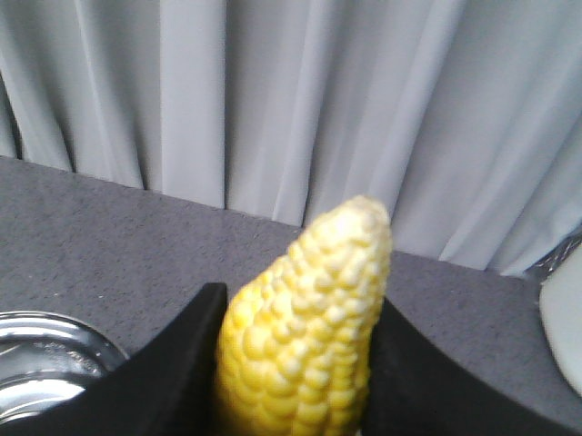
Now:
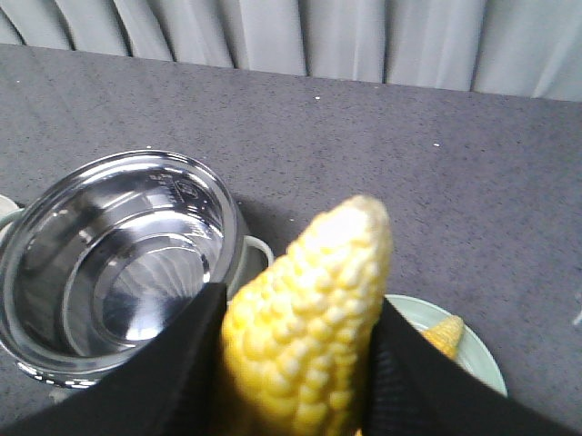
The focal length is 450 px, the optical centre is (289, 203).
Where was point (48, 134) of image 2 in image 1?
out of view
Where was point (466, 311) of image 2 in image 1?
hidden
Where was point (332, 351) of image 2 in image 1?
moved
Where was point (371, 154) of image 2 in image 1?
[170, 253]
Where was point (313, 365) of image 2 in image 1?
moved
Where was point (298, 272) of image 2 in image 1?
moved
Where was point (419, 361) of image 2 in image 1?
on the gripper
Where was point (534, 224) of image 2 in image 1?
hidden
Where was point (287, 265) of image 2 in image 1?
moved
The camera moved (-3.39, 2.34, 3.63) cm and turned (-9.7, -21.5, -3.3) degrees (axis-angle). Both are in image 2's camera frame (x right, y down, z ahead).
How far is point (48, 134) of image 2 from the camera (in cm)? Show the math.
Same point in image 1: out of view, so can't triangulate
Depth ≈ 74.0 cm
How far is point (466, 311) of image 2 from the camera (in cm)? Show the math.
Same point in image 1: hidden, so can't triangulate
Depth ≈ 45.7 cm
